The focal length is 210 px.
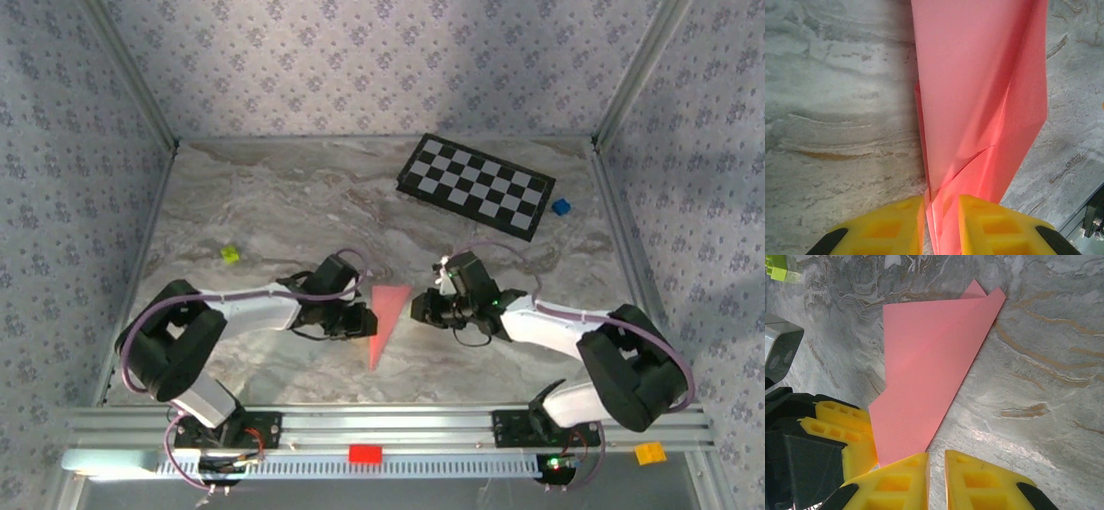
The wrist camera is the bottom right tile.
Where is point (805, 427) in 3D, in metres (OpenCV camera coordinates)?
(-0.087, 0.030, 0.137)

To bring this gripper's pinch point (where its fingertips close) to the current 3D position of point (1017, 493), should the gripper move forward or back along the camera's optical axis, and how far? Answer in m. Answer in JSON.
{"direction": "back", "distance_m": 0.035}

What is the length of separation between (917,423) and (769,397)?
0.12m

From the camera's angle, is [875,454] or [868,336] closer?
[875,454]

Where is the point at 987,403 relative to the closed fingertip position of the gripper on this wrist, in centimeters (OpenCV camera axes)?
(2.9, -2.4, 2.4)

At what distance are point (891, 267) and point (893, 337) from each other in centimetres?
5.5

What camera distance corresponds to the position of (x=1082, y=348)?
8.5 centimetres

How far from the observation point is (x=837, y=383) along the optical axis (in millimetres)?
258

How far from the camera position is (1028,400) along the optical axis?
0.10 m

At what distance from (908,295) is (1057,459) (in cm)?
14.0

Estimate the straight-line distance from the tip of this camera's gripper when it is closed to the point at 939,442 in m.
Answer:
0.05

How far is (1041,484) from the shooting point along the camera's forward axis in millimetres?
102

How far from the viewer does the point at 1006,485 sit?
62mm

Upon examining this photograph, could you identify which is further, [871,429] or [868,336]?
[868,336]

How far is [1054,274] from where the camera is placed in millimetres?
89

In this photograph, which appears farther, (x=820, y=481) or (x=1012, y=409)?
(x=820, y=481)

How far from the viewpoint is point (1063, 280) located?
0.284 ft

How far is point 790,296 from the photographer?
14.07 inches

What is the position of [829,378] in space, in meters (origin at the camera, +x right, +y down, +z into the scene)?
(-0.141, -0.006, 0.274)

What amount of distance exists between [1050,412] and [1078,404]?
12 mm

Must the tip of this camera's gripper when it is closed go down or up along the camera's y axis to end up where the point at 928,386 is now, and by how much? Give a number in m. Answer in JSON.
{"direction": "up", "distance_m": 0.033}

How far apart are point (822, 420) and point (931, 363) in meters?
0.10

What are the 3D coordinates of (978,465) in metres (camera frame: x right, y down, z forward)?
(0.016, 0.030, 0.075)

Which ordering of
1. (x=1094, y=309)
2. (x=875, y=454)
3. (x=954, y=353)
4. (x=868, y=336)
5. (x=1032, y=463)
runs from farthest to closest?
1. (x=868, y=336)
2. (x=875, y=454)
3. (x=954, y=353)
4. (x=1032, y=463)
5. (x=1094, y=309)

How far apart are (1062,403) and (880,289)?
0.526 ft

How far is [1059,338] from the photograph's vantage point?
0.09 m

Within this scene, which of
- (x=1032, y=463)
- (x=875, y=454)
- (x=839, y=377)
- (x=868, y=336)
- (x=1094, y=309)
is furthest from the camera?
(x=839, y=377)
